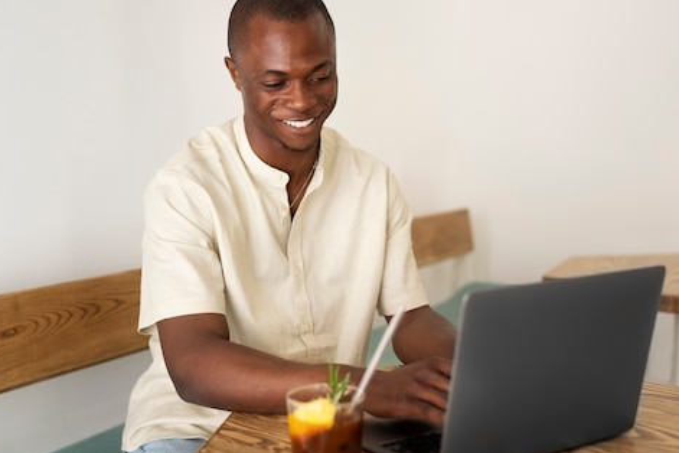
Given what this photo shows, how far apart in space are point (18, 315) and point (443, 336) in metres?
0.95

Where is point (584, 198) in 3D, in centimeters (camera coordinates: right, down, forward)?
(101, -12, 367)

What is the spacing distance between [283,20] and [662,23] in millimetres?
2344

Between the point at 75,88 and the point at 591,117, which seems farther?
the point at 591,117

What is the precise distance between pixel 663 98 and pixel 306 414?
9.41 ft

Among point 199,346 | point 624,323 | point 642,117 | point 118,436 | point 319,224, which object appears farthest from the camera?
point 642,117

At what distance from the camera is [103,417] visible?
2.45 m

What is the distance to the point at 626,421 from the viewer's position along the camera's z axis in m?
1.16

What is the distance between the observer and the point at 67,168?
2.29m

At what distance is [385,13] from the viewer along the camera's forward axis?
11.8 ft

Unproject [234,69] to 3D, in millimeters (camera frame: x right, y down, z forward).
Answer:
(-205, -304, 1712)

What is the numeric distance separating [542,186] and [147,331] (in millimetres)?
2445

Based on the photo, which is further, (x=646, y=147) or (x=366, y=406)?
(x=646, y=147)

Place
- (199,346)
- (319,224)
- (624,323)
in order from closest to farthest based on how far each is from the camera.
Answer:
(624,323)
(199,346)
(319,224)

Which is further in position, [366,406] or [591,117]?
[591,117]

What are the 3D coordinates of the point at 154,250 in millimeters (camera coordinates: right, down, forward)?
(-314, 40, 1504)

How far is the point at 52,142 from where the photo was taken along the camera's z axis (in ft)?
7.40

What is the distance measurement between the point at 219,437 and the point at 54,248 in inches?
50.0

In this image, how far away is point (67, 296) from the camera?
204 centimetres

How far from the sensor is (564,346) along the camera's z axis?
102 cm

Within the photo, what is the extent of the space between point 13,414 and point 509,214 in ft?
7.66

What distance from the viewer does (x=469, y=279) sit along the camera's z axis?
3918mm

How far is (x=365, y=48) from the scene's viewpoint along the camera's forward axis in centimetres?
347
